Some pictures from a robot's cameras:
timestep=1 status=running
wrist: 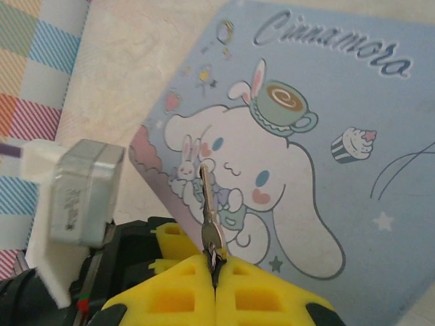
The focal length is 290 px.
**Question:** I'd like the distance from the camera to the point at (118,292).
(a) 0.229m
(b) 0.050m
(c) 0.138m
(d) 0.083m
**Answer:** c

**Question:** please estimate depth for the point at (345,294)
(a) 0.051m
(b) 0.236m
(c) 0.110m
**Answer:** c

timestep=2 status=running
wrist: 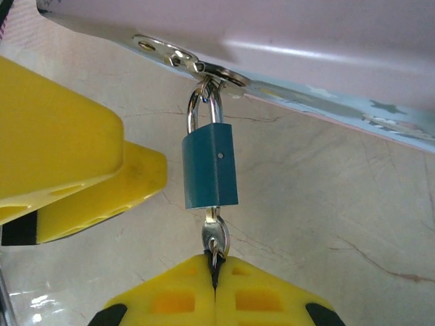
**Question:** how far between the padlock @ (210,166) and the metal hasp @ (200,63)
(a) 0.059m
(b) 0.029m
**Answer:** b

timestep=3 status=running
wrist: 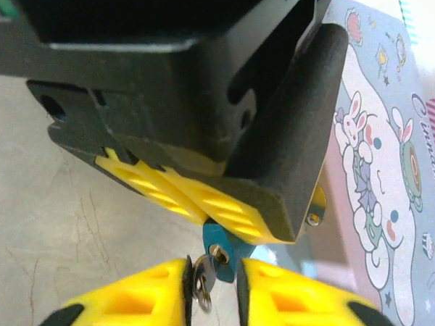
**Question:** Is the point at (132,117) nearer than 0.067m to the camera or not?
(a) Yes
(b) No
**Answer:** a

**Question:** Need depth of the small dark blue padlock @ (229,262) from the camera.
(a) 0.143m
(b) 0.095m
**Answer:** b

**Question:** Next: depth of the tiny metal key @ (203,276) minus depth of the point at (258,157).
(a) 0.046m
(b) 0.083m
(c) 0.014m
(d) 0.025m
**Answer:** a

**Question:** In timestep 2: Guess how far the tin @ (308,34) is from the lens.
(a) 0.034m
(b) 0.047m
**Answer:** b

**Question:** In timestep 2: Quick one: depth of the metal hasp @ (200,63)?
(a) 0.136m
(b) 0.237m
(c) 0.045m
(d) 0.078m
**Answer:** d

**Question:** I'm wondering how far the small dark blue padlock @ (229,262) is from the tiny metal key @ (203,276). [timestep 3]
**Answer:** 0.010m.

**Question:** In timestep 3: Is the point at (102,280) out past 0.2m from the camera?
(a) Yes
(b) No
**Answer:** b

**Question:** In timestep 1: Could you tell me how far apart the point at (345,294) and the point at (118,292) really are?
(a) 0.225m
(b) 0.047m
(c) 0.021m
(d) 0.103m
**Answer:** d

